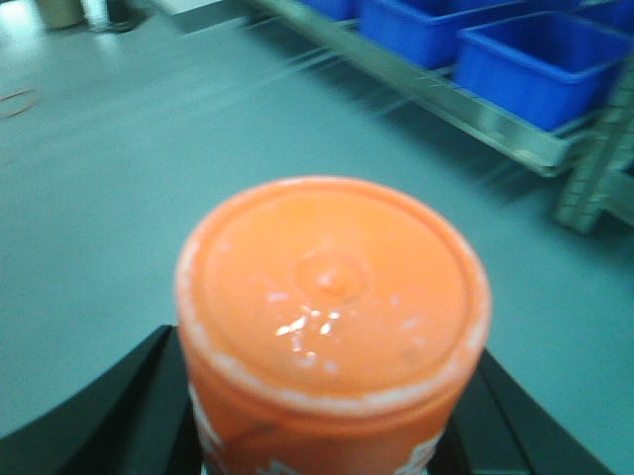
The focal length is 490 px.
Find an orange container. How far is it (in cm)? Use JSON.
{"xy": [332, 297], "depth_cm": 8.3}
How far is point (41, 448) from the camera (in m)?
0.07
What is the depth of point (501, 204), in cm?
159.5
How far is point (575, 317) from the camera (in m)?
1.29
